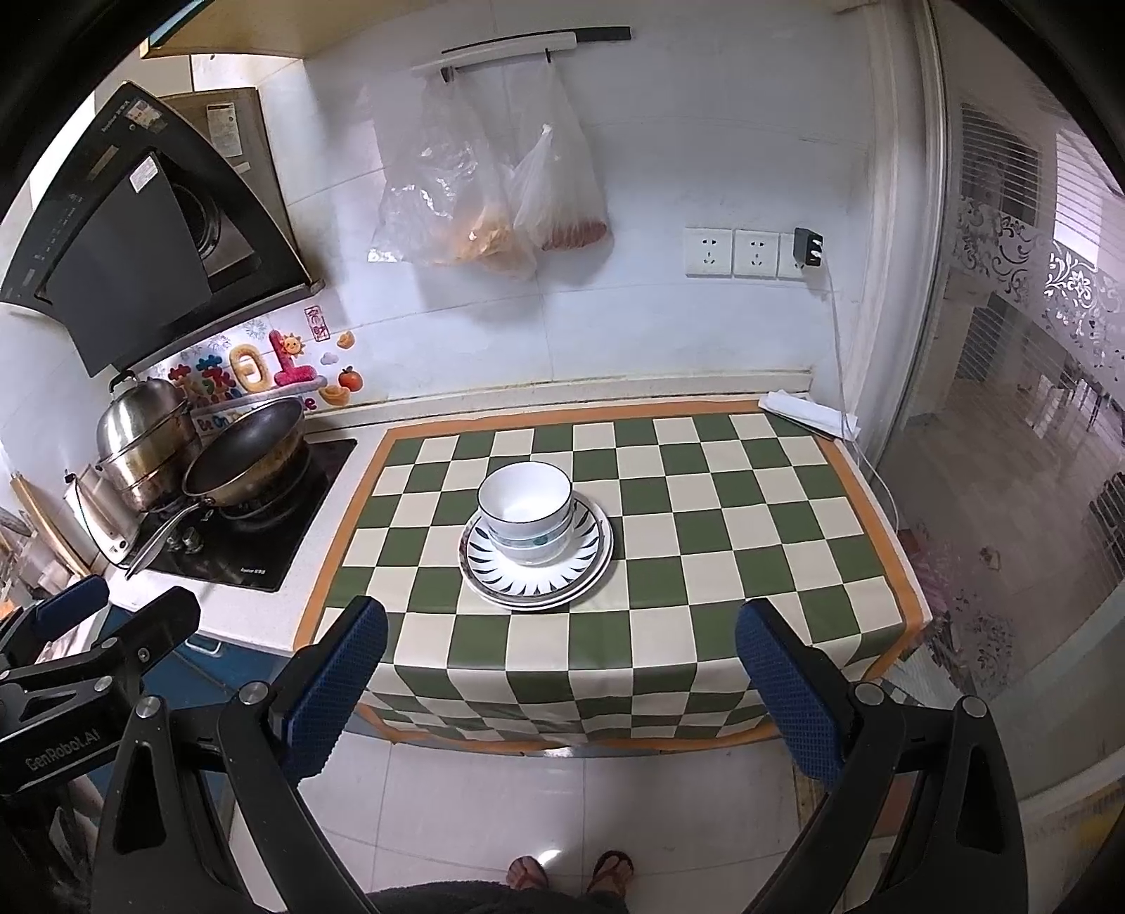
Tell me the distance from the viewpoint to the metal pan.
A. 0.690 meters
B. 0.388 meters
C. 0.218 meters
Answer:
A.
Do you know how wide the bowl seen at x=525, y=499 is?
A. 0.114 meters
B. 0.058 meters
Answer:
A.
